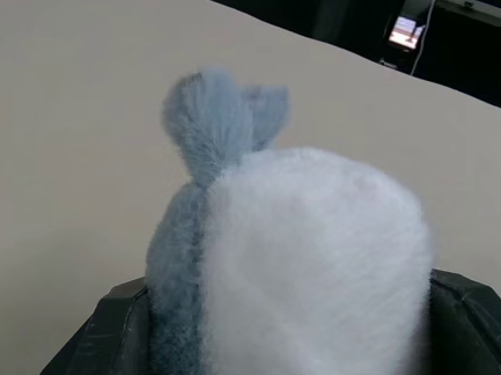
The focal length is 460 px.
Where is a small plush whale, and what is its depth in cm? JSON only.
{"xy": [290, 258], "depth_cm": 7.5}
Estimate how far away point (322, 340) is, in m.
0.072
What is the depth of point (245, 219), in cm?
7.9
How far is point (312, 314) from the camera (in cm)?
7.3
